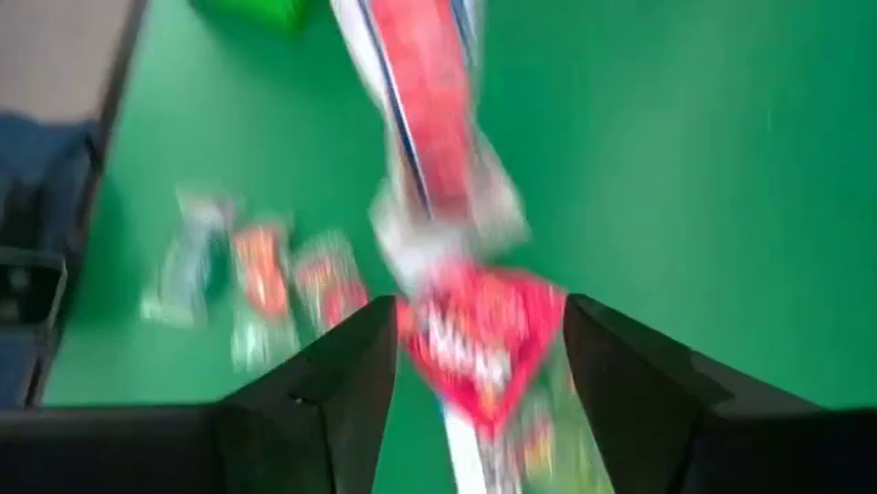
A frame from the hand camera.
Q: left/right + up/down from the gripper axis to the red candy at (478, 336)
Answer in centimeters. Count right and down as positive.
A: [0.9, 5.5]
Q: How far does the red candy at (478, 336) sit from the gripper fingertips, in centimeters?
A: 9.8
